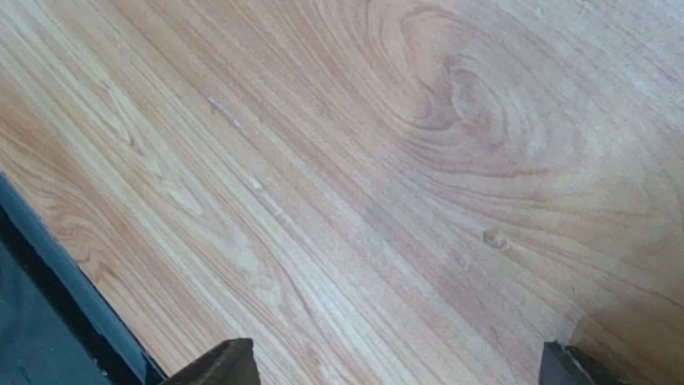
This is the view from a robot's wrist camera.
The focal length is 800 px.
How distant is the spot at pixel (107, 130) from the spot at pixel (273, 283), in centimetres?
8.2 cm.
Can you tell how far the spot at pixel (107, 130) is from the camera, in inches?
10.1 in.
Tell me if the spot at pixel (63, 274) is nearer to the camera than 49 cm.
Yes.
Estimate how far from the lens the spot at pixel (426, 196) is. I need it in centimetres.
16.1 cm.
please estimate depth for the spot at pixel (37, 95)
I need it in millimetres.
285 mm.
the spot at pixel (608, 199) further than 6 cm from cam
Yes.
